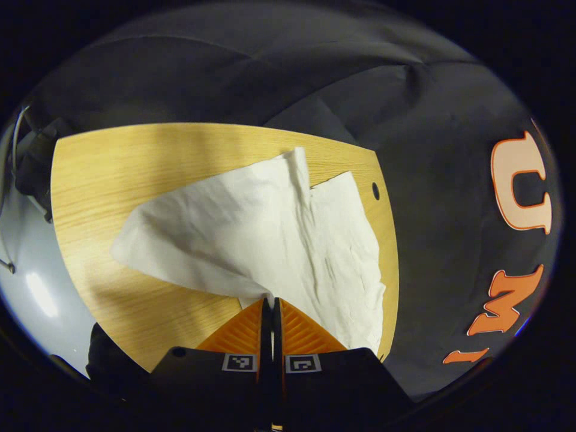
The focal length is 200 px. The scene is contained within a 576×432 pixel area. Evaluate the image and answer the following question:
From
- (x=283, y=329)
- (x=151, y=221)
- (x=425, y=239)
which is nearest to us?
(x=283, y=329)

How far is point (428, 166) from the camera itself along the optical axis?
0.50m

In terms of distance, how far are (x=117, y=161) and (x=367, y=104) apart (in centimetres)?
68.3

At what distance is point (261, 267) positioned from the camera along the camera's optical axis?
0.665 ft

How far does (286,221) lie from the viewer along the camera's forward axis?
243mm

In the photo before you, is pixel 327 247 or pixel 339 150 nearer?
pixel 327 247

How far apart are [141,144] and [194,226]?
0.356ft

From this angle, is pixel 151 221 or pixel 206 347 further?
pixel 151 221

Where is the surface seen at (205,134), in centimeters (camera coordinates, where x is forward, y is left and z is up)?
(18.5, 9.1, 10.5)

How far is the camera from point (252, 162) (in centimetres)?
22.7

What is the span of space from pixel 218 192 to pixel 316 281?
191 mm

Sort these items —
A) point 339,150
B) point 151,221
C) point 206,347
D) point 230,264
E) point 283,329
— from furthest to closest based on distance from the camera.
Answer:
point 339,150, point 230,264, point 151,221, point 283,329, point 206,347

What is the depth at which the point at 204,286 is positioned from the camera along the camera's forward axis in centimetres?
15.1

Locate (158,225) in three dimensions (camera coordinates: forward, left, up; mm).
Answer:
(136, 109, -9)

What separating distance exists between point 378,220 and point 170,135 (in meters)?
0.56

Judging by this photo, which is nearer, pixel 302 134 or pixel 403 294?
pixel 302 134

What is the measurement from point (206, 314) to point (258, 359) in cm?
12.0

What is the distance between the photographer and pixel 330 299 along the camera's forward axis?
0.28 metres

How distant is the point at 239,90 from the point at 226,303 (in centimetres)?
58.9

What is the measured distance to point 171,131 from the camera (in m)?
0.16

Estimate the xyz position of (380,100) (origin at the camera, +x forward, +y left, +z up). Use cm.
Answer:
(47.3, -31.5, 43.2)

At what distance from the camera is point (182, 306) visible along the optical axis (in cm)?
13.7

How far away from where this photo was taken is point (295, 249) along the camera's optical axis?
0.25 meters
